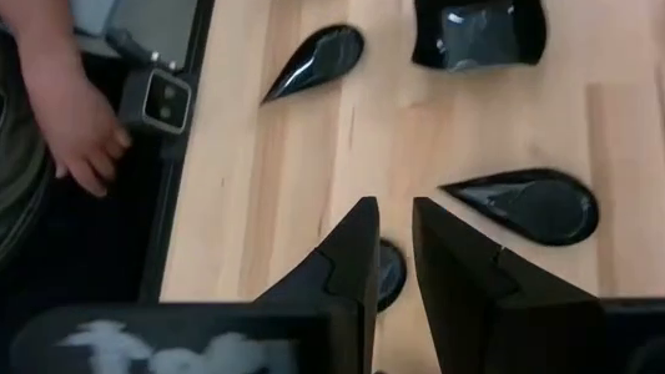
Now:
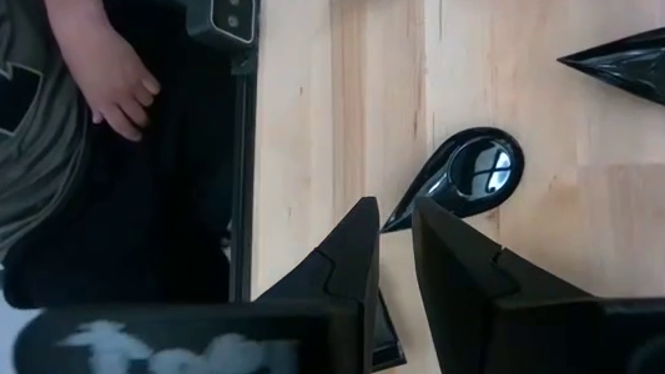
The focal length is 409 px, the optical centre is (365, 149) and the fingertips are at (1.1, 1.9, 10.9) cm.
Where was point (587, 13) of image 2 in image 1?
[468, 148]
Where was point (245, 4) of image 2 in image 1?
[179, 97]
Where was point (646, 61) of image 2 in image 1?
[510, 194]
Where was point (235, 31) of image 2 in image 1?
[167, 120]
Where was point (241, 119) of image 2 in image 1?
[162, 201]
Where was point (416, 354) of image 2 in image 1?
out of view
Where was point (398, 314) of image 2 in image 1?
out of view
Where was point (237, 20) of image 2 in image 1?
[170, 111]
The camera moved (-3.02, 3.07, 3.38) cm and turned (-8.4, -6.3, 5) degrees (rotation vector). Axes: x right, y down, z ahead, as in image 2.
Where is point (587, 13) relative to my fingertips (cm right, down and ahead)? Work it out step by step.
Match in image 1: (468, 148)
Lens distortion: small
With the camera's turn undone = (468, 148) rotated by (8.4, 6.3, -5) degrees = (516, 75)
Shift in x = 516 − 587 = -71 px
Pixels from centre = 516 − 365 = 151 px
Depth = (focal length × move right − pixels from centre × move ahead) / shift = (409 × (-3.02) − 151 × 3.38) / (-71) = (-1235.18 − 510.38) / (-71) = -1745.56 / (-71) = 24.6 cm
Right of the camera ≈ 13.5 cm
Down from the camera ≈ -8.3 cm
Offset = (right, down, depth) − fingertips = (13.5, -8.3, 24.6) − (1.1, 1.9, 10.9) = (12.4, -10.2, 13.7) cm
Between the fingers? no
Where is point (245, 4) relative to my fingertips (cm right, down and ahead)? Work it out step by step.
Match in image 1: (179, 97)
Lens distortion: small
With the camera's turn undone = (179, 97) rotated by (8.4, 6.3, -5) degrees = (221, 53)
Shift in y = 53 − 4 = 49 px
Pixels from centre = 53 − 149 = -96 px
Depth = (focal length × move down − pixels from centre × move ahead) / shift = (409 × 3.07 − (-96) × 3.38) / 49 = (1255.63 − (-324.48)) / 49 = 1580.11 / 49 = 32.2 cm
Right of the camera = (x − centre x) × depth / focal length = (245 − 365) × 32.2 / 409 = -9.4 cm
Down from the camera = (y − centre y) × depth / focal length = (4 − 149) × 32.2 / 409 = -11.4 cm
Offset = (right, down, depth) − fingertips = (-9.4, -11.4, 32.2) − (1.1, 1.9, 10.9) = (-10.5, -13.3, 21.3) cm
Between the fingers? no
